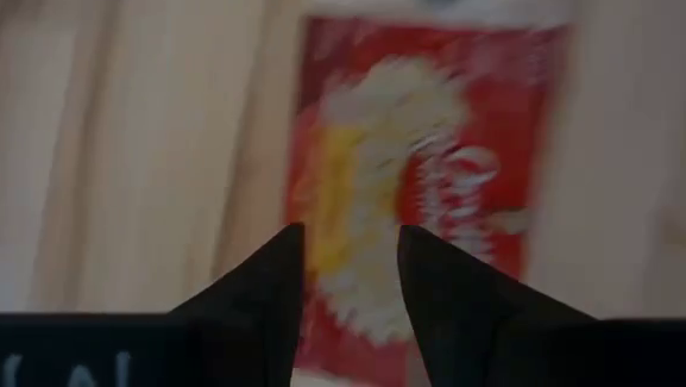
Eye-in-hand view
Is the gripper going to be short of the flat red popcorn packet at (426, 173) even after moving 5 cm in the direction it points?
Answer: yes
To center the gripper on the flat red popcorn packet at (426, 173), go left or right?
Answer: I'd say right.
